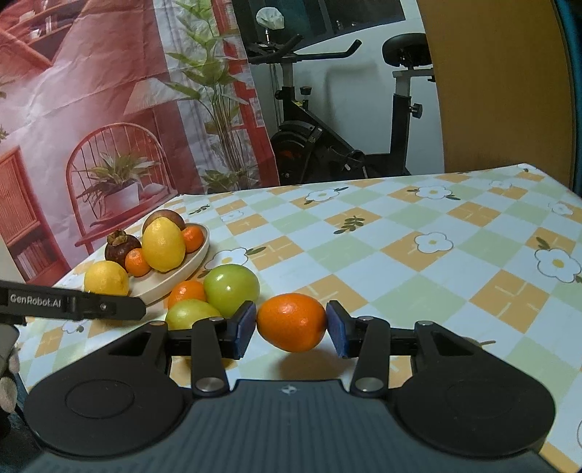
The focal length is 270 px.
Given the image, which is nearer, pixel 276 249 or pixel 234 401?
pixel 234 401

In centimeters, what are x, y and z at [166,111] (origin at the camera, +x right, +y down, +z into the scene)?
(-48.5, -51.1, 91.4)

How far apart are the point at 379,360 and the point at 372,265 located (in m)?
0.189

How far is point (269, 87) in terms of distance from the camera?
1.520 metres

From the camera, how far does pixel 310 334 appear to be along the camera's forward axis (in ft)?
0.417

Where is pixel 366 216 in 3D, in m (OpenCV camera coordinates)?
(0.100, -0.030, 0.338)

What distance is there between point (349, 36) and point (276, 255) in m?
1.298

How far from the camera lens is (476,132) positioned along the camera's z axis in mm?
437

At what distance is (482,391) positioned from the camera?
1.74 inches

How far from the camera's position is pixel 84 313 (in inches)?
5.13

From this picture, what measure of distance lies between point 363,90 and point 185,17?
91.8 centimetres

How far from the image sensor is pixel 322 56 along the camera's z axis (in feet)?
3.651

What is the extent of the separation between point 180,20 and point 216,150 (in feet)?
2.109

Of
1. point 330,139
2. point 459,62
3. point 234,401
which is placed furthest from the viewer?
point 330,139

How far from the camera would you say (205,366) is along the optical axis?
0.211ft

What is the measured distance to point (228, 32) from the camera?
3.176 ft

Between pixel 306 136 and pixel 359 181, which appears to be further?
pixel 306 136

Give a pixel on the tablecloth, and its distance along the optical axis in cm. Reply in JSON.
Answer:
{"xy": [418, 233], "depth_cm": 27.5}
